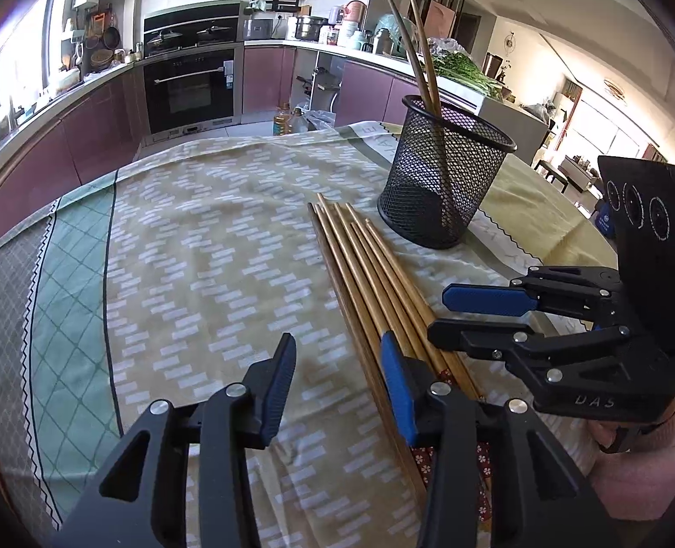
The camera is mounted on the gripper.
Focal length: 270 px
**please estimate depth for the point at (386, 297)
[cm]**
15.8 cm

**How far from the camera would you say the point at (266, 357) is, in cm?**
12.9 cm

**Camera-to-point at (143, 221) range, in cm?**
16.9 cm

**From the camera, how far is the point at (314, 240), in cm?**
18.5 cm

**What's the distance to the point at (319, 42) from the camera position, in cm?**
139.1 cm

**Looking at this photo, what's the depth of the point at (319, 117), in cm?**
148.5 cm

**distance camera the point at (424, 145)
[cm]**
15.4 cm

